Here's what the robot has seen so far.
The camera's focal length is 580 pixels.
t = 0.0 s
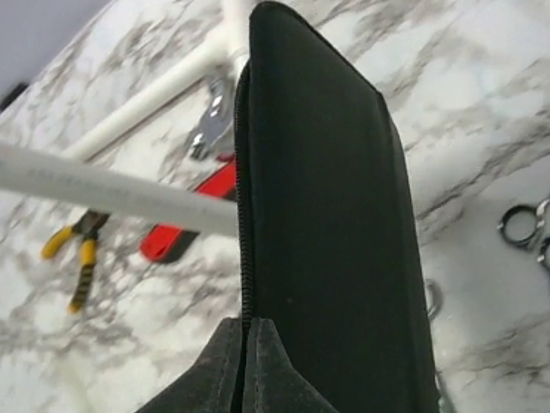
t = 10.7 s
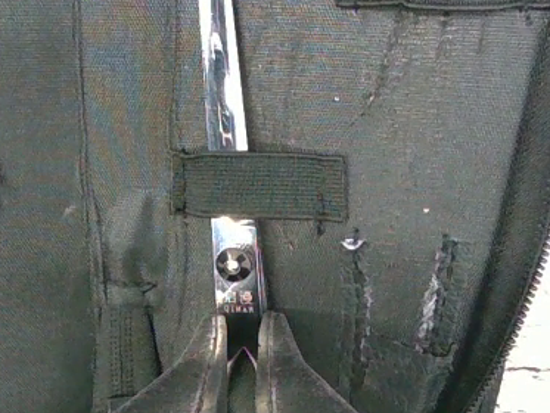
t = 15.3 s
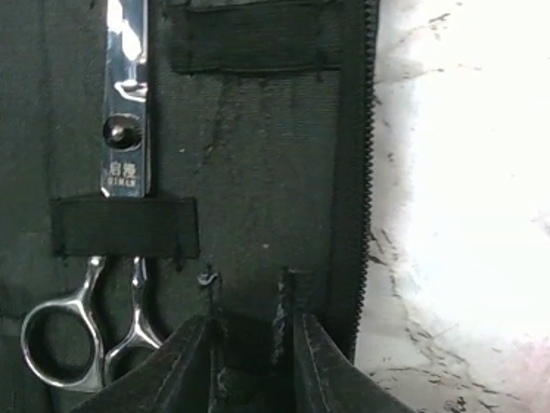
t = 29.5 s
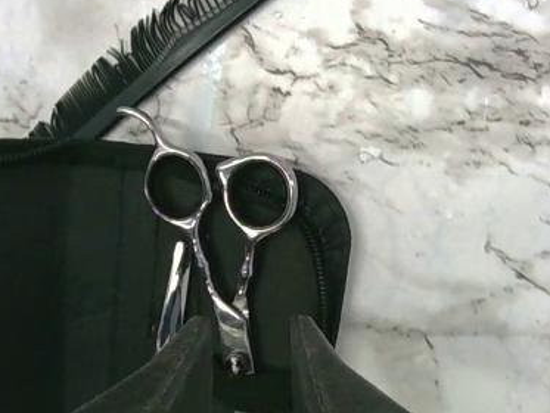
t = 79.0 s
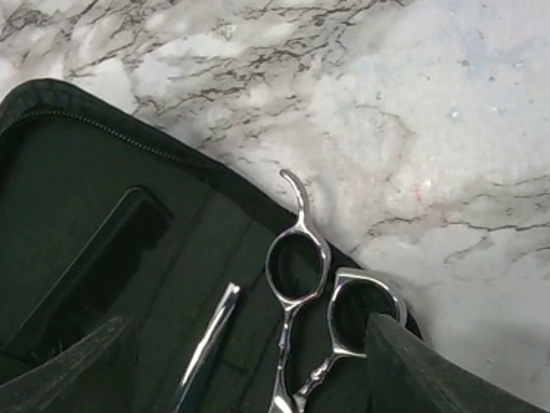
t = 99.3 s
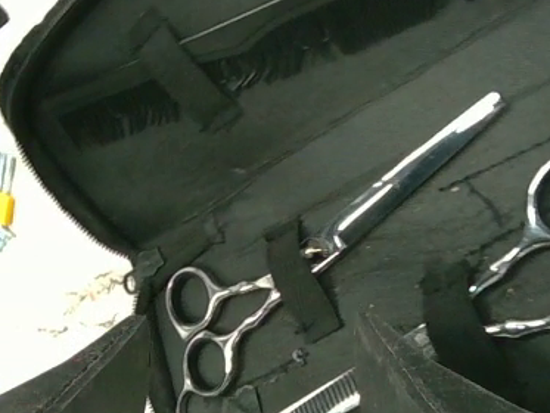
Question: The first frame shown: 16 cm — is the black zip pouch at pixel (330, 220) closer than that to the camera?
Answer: No

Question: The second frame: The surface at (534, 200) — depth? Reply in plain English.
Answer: Relative to the camera, the surface at (534, 200) sits at a depth of 12.7 cm.

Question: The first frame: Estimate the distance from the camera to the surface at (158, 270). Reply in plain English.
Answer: From the lens, the surface at (158, 270) is about 57.8 cm away.

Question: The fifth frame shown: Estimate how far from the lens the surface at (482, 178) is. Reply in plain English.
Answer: The z-distance from the camera to the surface at (482, 178) is 17.7 cm.

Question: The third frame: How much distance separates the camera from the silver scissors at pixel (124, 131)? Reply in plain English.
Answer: The scene depth at the silver scissors at pixel (124, 131) is 14.8 cm.

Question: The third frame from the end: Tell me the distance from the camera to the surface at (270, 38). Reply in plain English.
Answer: The estimated depth of the surface at (270, 38) from the camera is 20.5 cm.

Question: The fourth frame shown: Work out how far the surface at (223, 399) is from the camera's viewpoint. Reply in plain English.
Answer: Judging by eye, the surface at (223, 399) is 21.1 cm from the camera.

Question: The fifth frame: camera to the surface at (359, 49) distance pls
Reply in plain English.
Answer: The surface at (359, 49) lies at roughly 20.2 cm from the camera.

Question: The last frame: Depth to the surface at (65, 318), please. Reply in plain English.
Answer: The surface at (65, 318) is at a depth of 29.7 cm.

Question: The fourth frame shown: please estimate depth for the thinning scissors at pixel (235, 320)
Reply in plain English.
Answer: Along the camera's viewing axis, the thinning scissors at pixel (235, 320) are 20.8 cm out.

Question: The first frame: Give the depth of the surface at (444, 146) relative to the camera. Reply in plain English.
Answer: Measured from the camera, the surface at (444, 146) is 39.6 cm away.

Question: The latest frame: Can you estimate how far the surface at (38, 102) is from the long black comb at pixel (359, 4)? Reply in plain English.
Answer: distance from the long black comb at pixel (359, 4) to the surface at (38, 102) is roughly 12.6 cm

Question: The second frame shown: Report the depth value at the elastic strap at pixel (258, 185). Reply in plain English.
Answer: From the lens, the elastic strap at pixel (258, 185) is about 13.7 cm away.

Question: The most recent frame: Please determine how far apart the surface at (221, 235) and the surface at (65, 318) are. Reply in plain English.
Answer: The distance separating the surface at (221, 235) and the surface at (65, 318) is roughly 12.5 cm.

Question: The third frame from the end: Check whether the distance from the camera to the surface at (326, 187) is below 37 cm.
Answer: Yes

